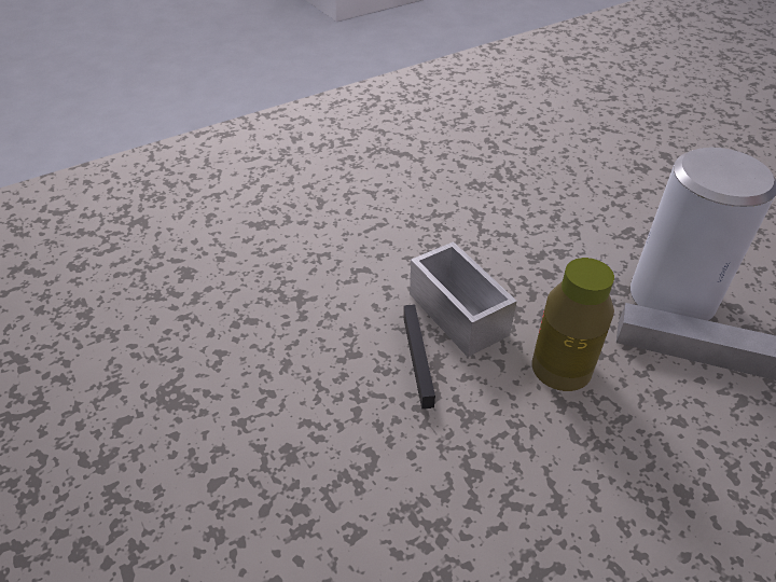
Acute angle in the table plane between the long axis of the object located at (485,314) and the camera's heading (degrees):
32
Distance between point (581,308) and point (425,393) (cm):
11.6
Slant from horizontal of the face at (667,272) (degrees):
90
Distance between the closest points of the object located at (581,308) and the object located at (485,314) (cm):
2.4
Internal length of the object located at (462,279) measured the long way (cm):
6.8
